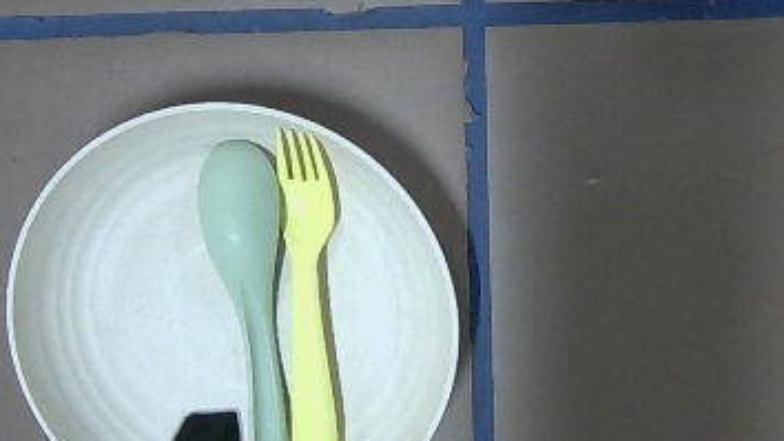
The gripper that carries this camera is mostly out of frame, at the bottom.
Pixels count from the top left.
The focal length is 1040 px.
The gripper's remaining advance to be level with the plate near x=120, y=320 is 12 in.
The distance from the fingertips to the fork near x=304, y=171 is 12 in.
For alignment with the plate near x=120, y=320, the direction of travel is left.
